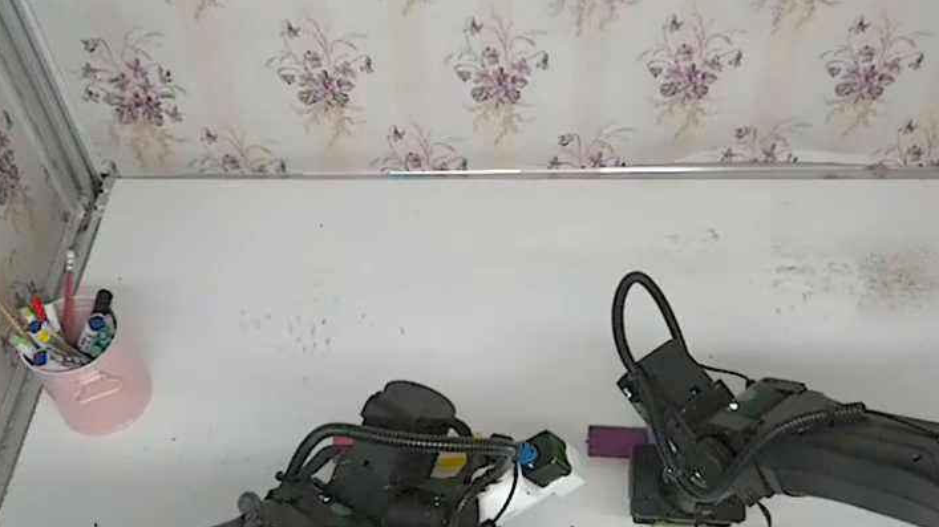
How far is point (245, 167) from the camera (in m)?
1.26
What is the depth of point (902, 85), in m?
1.21
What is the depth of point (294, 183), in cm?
127.9
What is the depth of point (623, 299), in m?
0.80
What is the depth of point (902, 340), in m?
1.10
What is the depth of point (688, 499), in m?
0.81
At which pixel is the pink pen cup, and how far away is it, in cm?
(106, 394), 94.8 cm
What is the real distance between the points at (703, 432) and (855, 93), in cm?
67.6
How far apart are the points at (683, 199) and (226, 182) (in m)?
0.60
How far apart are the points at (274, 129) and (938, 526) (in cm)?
92.8
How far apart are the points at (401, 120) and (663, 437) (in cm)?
63.3
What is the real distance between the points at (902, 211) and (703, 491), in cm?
61.2
